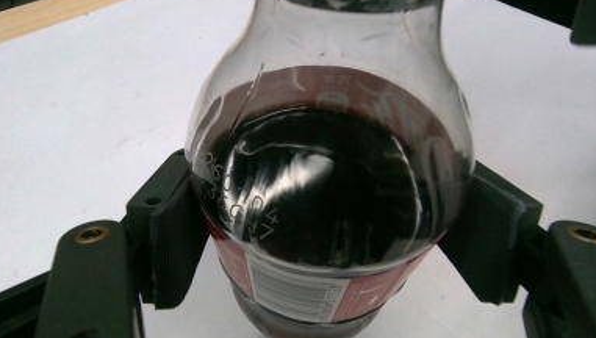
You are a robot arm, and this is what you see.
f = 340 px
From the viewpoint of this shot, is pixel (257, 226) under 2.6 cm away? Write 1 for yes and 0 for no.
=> 0
